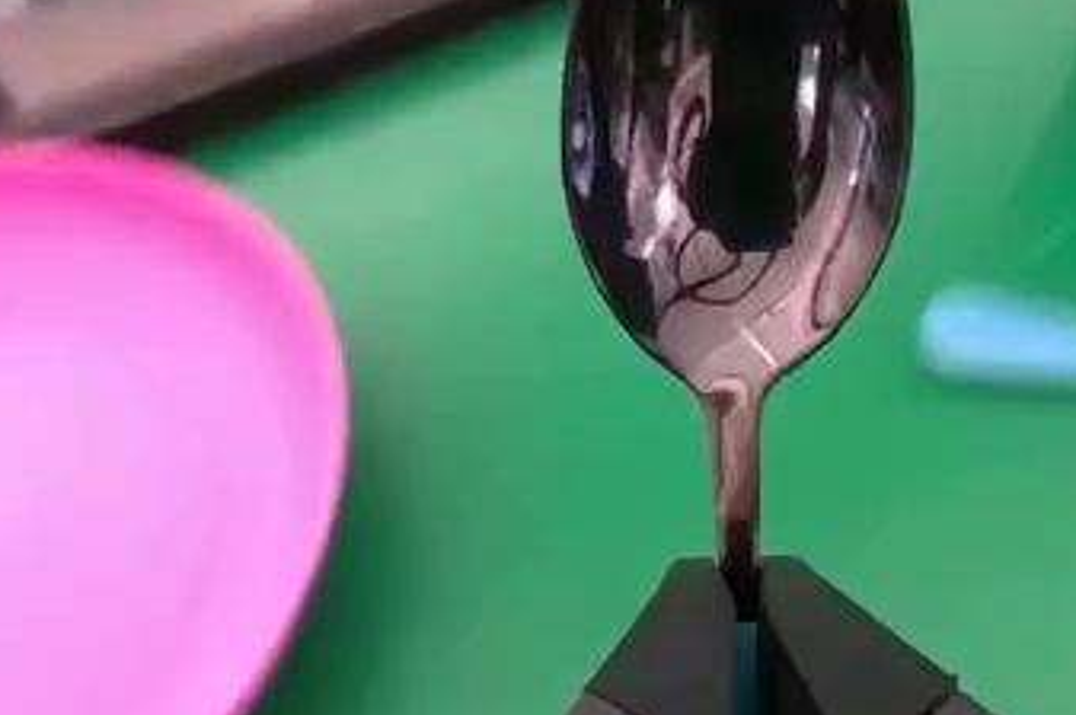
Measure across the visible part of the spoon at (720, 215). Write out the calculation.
Actual size ≈ 3.3 cm
Endpoints: (569, 215), (898, 215)
Size in pixels = 898 - 569 = 329 px
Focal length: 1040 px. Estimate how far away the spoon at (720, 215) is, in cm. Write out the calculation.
Distance from the camera = focal length · actual size / size in pixels = 1040 · 3.3 / 329 = 10.4 cm
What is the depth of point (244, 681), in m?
0.162
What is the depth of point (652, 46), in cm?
10.0
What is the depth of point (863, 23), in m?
0.096
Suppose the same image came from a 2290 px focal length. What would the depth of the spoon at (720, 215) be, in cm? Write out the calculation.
Distance from the camera = focal length · actual size / size in pixels = 2290 · 3.3 / 329 = 23.0 cm
